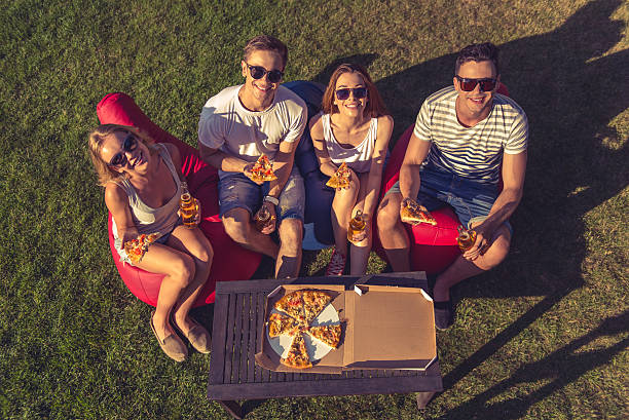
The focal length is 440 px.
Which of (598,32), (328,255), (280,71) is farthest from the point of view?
(598,32)

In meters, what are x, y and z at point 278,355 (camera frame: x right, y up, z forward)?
(-0.26, -1.06, 3.22)

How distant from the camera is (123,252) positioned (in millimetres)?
4016

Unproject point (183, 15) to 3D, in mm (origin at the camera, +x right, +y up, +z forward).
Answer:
(-1998, 2962, 6785)

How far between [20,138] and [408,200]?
5275mm

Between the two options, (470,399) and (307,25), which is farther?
(307,25)

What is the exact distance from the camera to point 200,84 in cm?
624

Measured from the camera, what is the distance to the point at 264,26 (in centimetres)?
657

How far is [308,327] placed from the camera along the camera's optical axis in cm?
325

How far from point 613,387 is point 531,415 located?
0.81 m

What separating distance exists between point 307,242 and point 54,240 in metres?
3.02

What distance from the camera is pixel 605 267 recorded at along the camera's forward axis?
466cm

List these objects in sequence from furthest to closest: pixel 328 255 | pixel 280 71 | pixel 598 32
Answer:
1. pixel 598 32
2. pixel 328 255
3. pixel 280 71

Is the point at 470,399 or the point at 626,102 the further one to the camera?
the point at 626,102

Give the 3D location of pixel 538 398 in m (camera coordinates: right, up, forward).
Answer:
(2.06, -1.74, 4.10)

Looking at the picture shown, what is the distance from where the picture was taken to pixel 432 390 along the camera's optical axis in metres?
3.08

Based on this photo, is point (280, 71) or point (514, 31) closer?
point (280, 71)

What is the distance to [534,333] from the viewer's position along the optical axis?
4418mm

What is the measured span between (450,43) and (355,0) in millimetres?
1592

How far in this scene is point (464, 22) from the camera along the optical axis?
20.8ft

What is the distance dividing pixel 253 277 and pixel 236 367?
1692 mm

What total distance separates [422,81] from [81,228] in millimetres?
4749

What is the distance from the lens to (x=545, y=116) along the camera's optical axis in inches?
218
